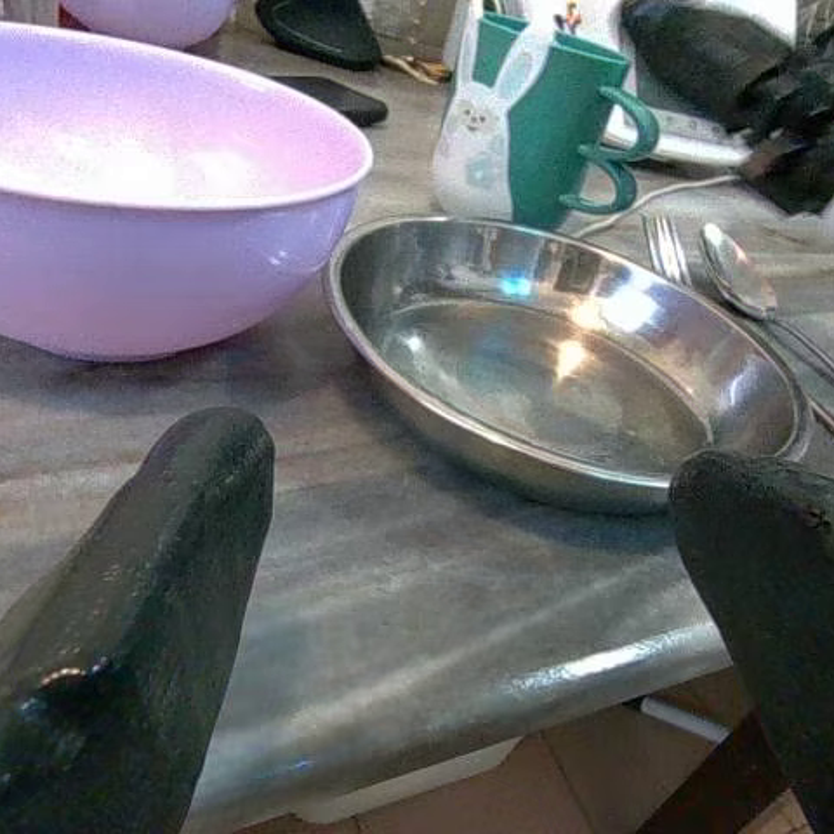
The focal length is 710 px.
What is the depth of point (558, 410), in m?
0.24
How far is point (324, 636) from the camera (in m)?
0.14
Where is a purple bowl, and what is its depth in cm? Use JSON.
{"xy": [178, 218], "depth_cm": 14.6}
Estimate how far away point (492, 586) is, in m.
0.17
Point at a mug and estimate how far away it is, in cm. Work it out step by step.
Pixel: (537, 91)
Edge pixels: (449, 107), (645, 155)
Size in the image = √((645 − 449)² + (155 − 107)²) = 202 px
Real size ≈ 9.2 cm
Depth = focal length × real size ÷ size in the image = 710 × 9.2 ÷ 202 = 32.3 cm
